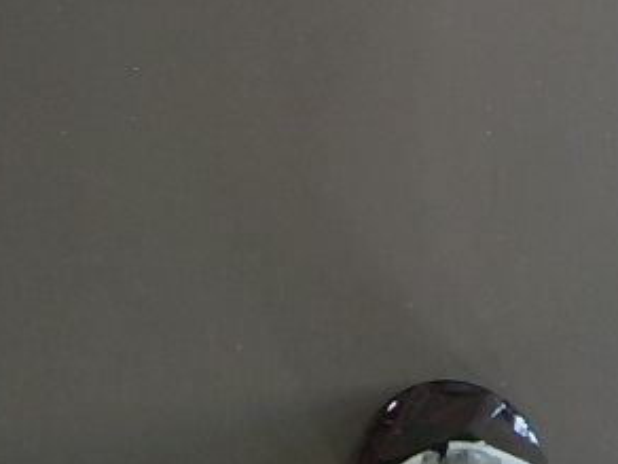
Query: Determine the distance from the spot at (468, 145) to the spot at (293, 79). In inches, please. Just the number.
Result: 2.6
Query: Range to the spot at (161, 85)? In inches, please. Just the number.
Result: 13.9
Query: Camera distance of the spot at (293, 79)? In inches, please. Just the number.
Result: 13.7
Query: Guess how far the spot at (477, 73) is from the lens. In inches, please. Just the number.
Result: 13.4
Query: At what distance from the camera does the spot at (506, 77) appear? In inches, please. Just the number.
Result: 13.3
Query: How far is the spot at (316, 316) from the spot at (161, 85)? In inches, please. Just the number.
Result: 3.9
